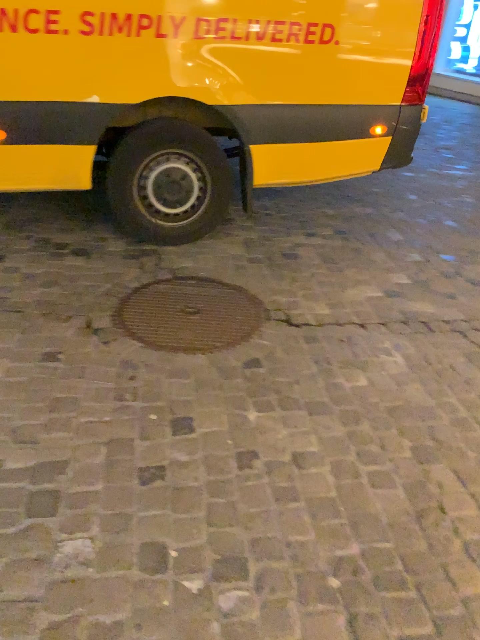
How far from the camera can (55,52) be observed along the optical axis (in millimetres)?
2469

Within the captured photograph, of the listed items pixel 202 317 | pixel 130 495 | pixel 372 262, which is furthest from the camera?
pixel 372 262

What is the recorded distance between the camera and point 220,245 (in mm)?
3211

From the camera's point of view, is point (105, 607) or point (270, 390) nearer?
point (105, 607)

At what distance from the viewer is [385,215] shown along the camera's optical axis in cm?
380

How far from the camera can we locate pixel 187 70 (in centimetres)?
265

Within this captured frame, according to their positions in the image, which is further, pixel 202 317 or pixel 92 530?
pixel 202 317

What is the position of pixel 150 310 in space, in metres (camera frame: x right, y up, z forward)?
(-0.43, 0.01, 2.54)

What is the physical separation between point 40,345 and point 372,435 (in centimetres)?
137

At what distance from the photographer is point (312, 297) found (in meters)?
2.73

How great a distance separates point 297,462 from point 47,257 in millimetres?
1902

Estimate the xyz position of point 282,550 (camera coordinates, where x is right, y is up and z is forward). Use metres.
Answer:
(0.12, -0.63, 1.42)

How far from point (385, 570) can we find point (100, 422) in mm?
1003

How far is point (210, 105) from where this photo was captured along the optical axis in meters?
2.76

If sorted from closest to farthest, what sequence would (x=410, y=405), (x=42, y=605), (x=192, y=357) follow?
(x=42, y=605) < (x=410, y=405) < (x=192, y=357)

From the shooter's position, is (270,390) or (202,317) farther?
(202,317)

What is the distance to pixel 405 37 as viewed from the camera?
2.88 meters

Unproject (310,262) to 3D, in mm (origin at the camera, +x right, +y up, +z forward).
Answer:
(412, 293, 3076)

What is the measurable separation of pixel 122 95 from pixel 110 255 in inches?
33.7

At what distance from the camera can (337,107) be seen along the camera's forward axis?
298 cm

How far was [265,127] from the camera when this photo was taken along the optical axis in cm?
304

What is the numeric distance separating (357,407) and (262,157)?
172 centimetres

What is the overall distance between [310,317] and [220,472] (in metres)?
1.10
